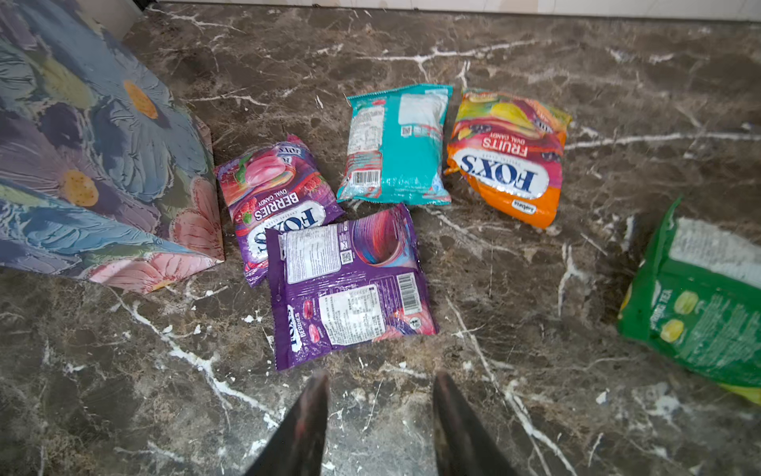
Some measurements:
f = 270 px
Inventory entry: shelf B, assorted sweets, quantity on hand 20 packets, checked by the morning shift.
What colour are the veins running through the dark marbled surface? White
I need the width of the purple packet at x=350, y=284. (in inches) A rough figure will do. 6 inches
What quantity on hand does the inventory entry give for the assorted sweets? The entry gives 20 packets on hand.
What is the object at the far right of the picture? It is a green packet with a pale panel on it.
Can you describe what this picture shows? Several colourful packets, some of them Fox's candy, lie on a dark marbled surface beside a flower-patterned object, with two dark blurry gripper tips at the bottom edge.
